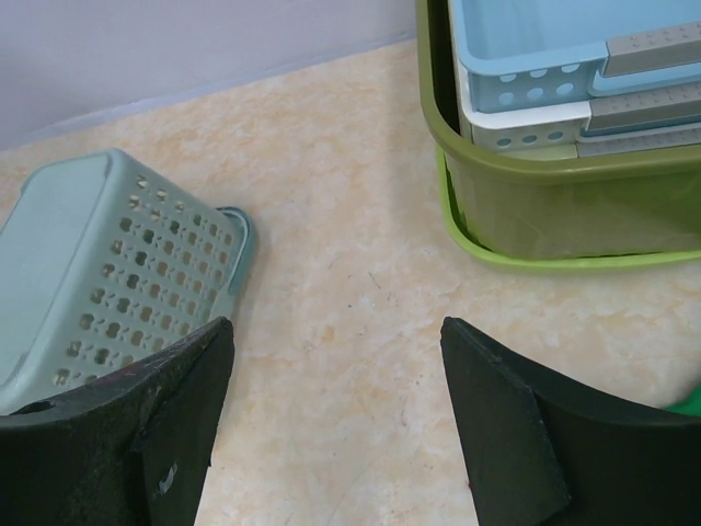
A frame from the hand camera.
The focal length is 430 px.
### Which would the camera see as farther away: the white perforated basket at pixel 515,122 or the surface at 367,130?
the surface at 367,130

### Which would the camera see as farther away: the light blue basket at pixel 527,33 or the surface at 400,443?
the surface at 400,443

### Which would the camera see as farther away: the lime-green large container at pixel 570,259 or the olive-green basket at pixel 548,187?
the lime-green large container

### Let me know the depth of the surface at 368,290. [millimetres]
about 470 millimetres

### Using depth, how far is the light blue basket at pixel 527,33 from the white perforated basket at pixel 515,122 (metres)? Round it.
about 0.13 metres

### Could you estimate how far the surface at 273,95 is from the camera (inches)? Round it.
about 25 inches

